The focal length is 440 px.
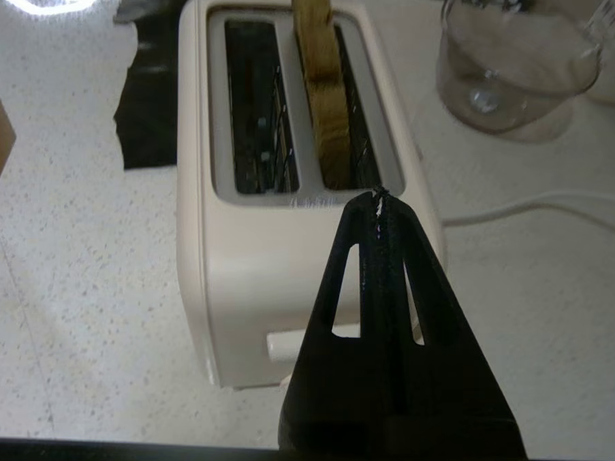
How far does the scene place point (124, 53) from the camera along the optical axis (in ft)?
1.58

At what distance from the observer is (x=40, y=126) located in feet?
1.38

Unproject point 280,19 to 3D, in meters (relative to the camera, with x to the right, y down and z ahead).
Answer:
(-0.017, -0.131, 0.270)

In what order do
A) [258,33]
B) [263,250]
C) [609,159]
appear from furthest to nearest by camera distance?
[609,159] > [258,33] > [263,250]

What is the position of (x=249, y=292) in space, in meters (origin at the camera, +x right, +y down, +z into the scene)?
(-0.025, 0.026, 0.187)

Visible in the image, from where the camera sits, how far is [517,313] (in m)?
0.38

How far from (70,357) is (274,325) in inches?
7.93

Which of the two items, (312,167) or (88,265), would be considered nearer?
(312,167)

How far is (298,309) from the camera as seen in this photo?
0.19m

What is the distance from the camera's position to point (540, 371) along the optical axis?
35.2 cm

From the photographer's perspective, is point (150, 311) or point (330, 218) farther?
point (150, 311)

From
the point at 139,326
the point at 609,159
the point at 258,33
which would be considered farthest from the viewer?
the point at 609,159

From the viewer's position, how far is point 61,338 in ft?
1.07

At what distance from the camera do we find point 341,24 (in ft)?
0.90

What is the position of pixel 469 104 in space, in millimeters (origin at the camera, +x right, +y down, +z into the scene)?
(178, -139, 468)

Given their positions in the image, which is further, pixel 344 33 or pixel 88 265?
pixel 88 265

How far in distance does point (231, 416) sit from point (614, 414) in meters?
0.31

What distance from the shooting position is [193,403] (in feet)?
1.03

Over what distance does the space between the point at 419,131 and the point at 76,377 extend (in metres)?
0.39

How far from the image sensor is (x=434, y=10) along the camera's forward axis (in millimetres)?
579

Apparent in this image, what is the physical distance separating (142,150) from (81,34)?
0.18 metres

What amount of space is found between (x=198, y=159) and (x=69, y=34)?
39.1 cm

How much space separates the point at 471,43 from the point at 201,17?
342 mm
